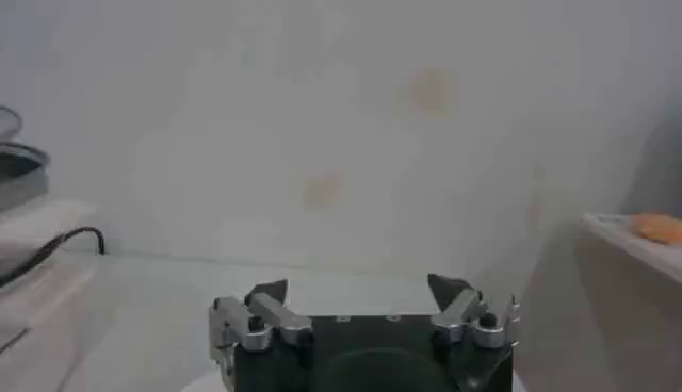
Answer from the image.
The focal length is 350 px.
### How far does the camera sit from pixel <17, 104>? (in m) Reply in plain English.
Pixel <17, 104> has a depth from the camera of 0.518 m.

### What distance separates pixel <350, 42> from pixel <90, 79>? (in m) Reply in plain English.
The vector from pixel <350, 42> to pixel <90, 79> has a length of 0.391 m.

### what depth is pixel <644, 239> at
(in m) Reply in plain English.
In camera coordinates, pixel <644, 239> has a depth of 0.487 m.

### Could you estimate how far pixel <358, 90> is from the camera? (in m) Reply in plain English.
The range from the camera to pixel <358, 90> is 0.529 m.

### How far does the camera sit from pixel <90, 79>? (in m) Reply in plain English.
The camera depth at pixel <90, 79> is 0.512 m.

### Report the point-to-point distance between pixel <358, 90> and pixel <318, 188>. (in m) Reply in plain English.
Pixel <318, 188> lies at a distance from pixel <358, 90> of about 0.168 m.

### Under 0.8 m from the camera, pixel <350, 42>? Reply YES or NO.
YES.

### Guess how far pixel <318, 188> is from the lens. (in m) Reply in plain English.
The camera depth at pixel <318, 188> is 0.576 m.

